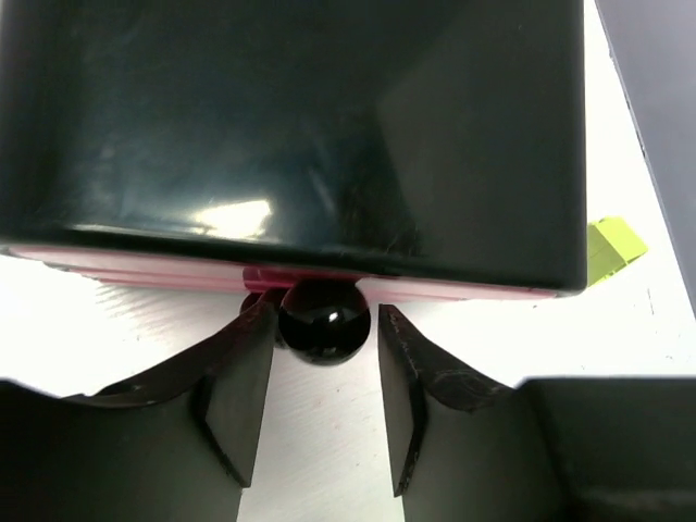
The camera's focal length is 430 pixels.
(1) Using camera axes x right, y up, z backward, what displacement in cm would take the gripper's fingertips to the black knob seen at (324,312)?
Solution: [0.1, 0.2, 1.7]
